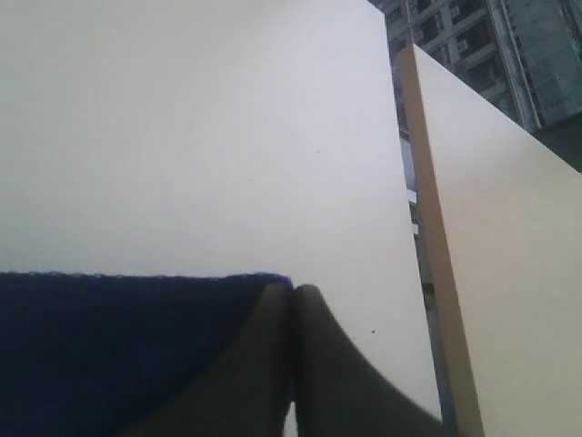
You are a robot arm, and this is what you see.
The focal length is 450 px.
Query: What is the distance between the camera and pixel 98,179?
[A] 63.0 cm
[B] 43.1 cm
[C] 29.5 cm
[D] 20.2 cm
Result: D
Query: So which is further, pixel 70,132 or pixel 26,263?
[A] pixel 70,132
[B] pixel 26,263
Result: A
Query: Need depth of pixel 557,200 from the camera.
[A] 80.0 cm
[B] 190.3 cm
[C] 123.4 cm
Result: A
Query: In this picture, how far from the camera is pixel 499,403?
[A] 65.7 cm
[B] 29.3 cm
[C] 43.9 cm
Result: C
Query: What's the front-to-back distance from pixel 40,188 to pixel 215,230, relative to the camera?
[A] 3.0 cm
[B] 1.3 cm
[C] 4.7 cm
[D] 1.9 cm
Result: C
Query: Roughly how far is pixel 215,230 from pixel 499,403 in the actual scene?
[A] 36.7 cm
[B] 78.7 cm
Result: A
